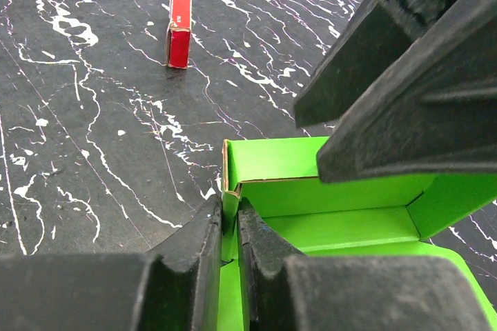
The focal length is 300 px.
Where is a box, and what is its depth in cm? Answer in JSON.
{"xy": [179, 22], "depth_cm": 21.7}
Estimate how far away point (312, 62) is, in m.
0.297
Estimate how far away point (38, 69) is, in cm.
21.1
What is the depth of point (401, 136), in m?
0.085
